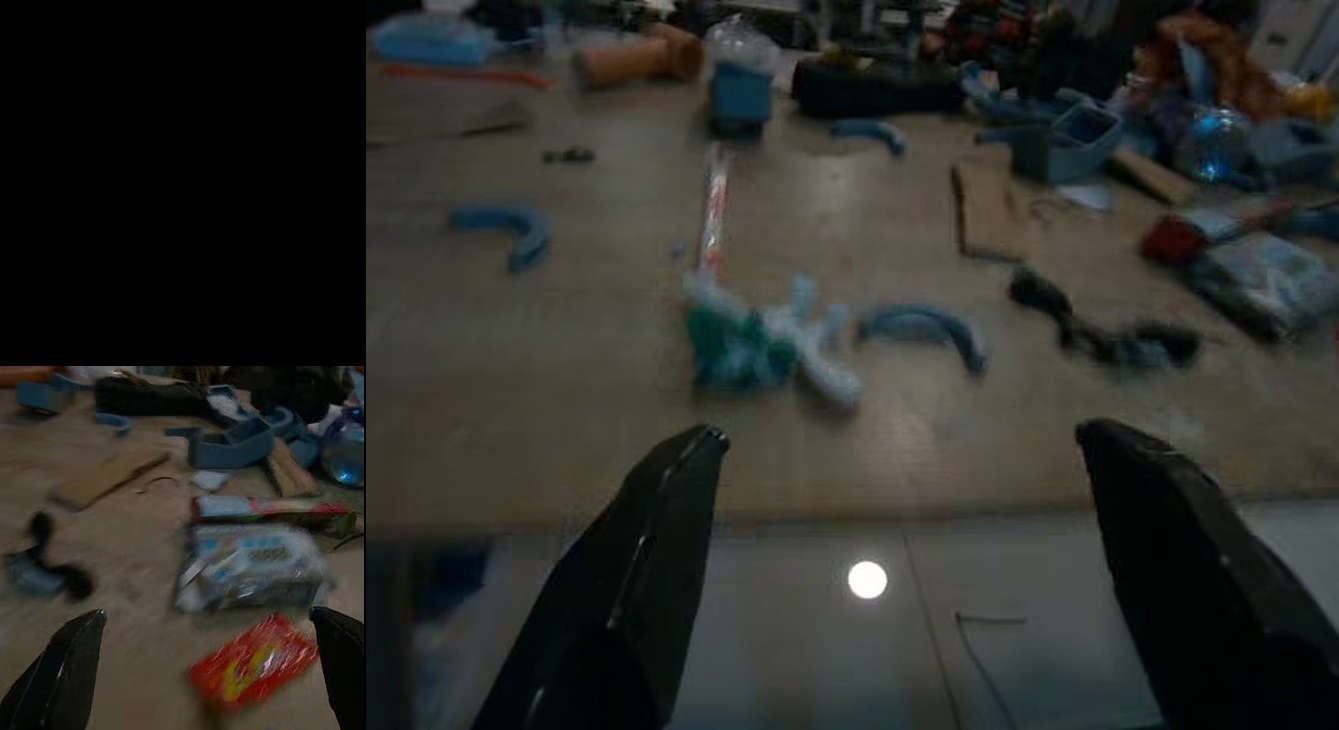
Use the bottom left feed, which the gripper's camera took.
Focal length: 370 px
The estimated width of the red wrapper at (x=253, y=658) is 4 centimeters.
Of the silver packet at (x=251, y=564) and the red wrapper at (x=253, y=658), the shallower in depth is the red wrapper.
